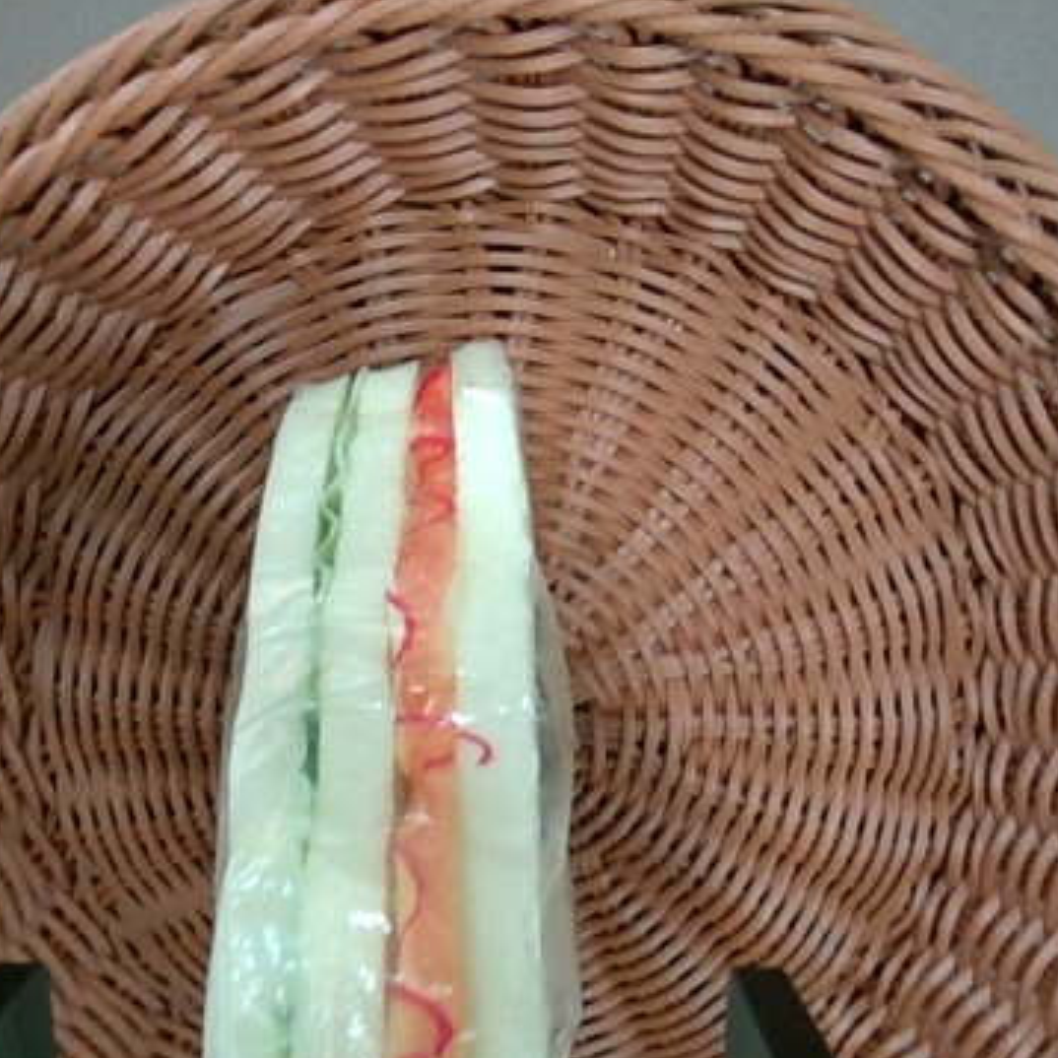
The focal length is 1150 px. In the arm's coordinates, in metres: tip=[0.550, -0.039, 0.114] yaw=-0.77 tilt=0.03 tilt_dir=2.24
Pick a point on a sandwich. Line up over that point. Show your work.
Sandwich: pixel (394, 814)
Going straight down, the gripper lands at: (398, 985)
Error right in the image: about -0.002 m
Error up in the image: about 0.021 m
Image right, in the arm's axes = (cos(yaw), sin(yaw)) = (cos(-0.77), sin(-0.77)) = (0.718, -0.696)
Image up, in the arm's axes = (-sin(yaw), cos(yaw)) = (0.696, 0.718)
Move = error right * image right + error up * image up = -0.002 * (0.718, -0.696) + 0.021 * (0.696, 0.718) = (0.013, 0.016) m
Goal = tip + move = (0.550, -0.039) + (0.013, 0.016) = (0.563, -0.023) m
Length of the move = sqrt(0.013^2 + 0.016^2) = 0.021 m
Lined up before the move (within 0.02 m)? 0.021 >= 0.02, so no
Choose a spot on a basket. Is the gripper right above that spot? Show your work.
Basket: pixel (920, 607)
Going straight down, the gripper lands at: (398, 985)
Error right in the image: about 0.105 m
Error up in the image: about 0.039 m
Image right, in the arm's axes = (cos(yaw), sin(yaw)) = (cos(-0.77), sin(-0.77)) = (0.718, -0.696)
Image up, in the arm's axes = (-sin(yaw), cos(yaw)) = (0.696, 0.718)
Move = error right * image right + error up * image up = 0.105 * (0.718, -0.696) + 0.039 * (0.696, 0.718) = (0.103, -0.045) m
Goal = tip + move = (0.550, -0.039) + (0.103, -0.045) = (0.653, -0.084) m
Length of the move = sqrt(0.103^2 + (-0.045)^2) = 0.112 m
Lined up (within 0.02 m)? 0.112 >= 0.02, so no
